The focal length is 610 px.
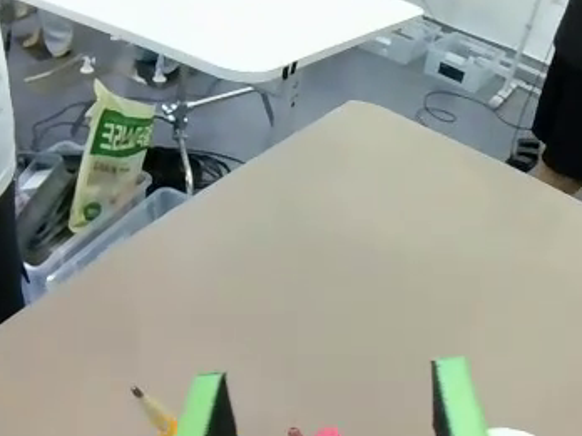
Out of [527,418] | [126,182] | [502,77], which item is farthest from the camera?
[502,77]

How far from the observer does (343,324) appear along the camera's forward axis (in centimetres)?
41.0

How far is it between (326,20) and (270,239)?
1.919ft

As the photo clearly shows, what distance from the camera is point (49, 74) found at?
2.54m

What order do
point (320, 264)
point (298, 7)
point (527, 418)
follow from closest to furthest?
1. point (527, 418)
2. point (320, 264)
3. point (298, 7)

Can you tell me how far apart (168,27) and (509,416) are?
0.66m

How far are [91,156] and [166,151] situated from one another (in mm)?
538

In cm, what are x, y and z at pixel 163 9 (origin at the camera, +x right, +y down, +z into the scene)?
(-19.3, -31.1, 85.7)

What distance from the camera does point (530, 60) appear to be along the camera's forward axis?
11.477 ft

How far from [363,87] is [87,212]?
195.9 centimetres

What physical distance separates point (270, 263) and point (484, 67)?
324.5 cm

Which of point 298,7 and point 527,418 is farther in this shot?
point 298,7

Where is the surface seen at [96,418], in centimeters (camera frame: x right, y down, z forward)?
(-11.1, 11.2, 31.8)

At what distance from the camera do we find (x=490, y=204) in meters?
0.57

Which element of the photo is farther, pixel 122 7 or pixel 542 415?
pixel 122 7

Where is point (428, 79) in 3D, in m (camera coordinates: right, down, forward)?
(0.797, -0.811, 3.409)

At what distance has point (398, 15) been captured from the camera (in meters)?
1.05

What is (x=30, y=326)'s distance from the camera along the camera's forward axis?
0.36m

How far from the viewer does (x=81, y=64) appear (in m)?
2.67

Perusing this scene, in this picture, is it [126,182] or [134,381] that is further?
[126,182]

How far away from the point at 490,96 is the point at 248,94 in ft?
5.02

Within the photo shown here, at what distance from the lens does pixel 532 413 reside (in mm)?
370

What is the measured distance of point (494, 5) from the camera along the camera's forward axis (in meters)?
3.42
